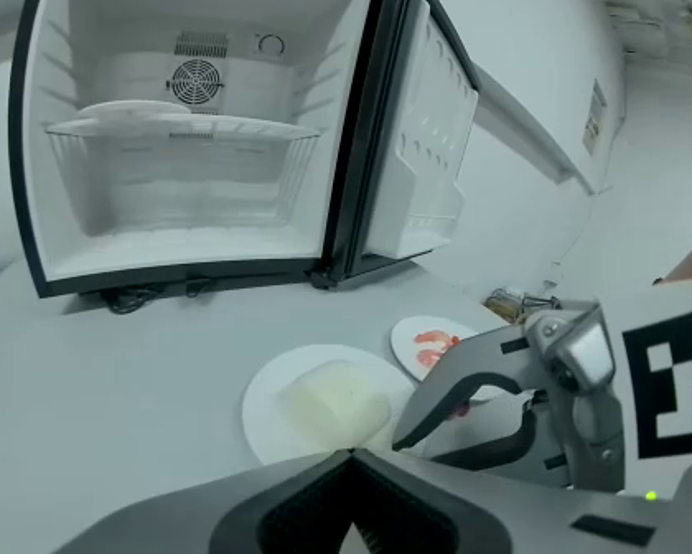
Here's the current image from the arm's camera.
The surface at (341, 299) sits 38.5 cm from the camera.
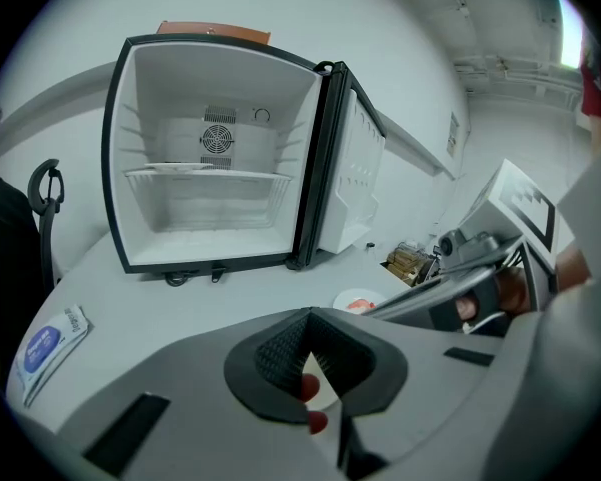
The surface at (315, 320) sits 9.6 cm from the camera.
